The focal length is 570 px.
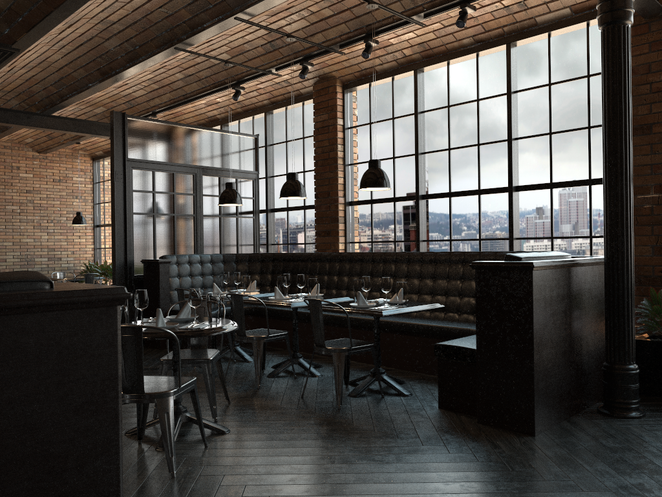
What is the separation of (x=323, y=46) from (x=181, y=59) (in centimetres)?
213

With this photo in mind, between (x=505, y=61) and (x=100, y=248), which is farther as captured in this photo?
(x=100, y=248)

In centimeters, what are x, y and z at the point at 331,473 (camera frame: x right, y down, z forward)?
(0, 126, 322)

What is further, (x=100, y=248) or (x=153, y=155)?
(x=100, y=248)

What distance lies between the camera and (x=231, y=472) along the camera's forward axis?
10.7 ft

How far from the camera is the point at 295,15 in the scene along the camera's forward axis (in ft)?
19.6

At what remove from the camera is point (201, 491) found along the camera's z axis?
9.86 ft

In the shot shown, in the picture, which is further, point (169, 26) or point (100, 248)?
point (100, 248)

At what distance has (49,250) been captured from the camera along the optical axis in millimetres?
13050

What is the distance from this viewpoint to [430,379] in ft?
17.9

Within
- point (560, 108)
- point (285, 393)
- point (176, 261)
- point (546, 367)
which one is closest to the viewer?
point (546, 367)

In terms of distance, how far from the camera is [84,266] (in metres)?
13.6

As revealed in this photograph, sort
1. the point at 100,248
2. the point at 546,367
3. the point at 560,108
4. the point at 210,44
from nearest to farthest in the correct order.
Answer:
the point at 546,367 < the point at 560,108 < the point at 210,44 < the point at 100,248

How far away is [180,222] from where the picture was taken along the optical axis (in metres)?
8.14

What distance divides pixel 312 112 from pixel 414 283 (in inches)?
132

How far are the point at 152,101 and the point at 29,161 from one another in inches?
217

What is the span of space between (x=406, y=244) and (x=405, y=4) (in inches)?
114

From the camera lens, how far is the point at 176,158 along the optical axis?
26.6ft

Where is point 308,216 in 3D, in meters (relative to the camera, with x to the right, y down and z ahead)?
(-0.33, -0.48, 8.52)

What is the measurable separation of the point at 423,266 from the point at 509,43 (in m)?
2.56

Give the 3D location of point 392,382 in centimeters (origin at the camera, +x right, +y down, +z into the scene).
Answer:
(54, 117, 499)

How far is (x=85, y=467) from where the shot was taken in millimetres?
1716

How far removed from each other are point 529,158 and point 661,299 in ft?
6.59
